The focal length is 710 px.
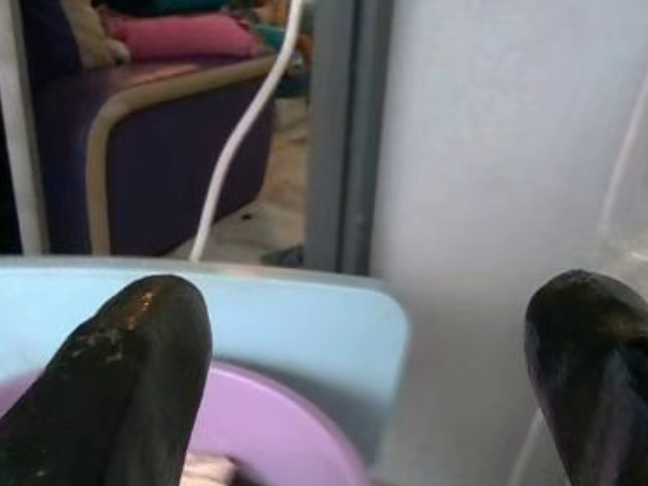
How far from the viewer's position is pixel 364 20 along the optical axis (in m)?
0.78

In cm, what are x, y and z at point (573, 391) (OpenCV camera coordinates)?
(3.1, 1.9, 8.8)

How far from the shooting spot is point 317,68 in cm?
81.2

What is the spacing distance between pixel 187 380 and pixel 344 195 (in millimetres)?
785

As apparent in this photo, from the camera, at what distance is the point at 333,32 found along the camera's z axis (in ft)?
2.58

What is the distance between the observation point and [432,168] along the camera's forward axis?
33.78 inches

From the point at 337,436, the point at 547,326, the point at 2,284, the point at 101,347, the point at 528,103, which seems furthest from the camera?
the point at 528,103

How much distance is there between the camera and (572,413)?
8.9cm

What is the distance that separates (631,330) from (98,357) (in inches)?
2.32

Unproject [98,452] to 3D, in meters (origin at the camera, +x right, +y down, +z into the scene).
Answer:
(-0.020, 0.018, 0.061)

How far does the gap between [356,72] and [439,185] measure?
17.1 centimetres

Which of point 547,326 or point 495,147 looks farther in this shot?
point 495,147

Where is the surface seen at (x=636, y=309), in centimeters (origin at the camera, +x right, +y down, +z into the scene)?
(3.8, 0.8, 8.5)

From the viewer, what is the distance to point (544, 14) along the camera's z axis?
74.0 cm

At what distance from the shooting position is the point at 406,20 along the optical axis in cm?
80.3

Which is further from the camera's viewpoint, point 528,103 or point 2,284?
point 528,103

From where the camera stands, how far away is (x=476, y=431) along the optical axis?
94.3 centimetres

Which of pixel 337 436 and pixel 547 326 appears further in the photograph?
pixel 337 436

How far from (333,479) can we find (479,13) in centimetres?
54.2

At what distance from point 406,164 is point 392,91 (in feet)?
0.30

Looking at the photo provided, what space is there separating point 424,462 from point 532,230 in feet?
1.25

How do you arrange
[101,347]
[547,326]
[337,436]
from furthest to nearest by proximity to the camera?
[337,436] > [547,326] > [101,347]

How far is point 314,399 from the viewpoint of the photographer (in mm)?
554
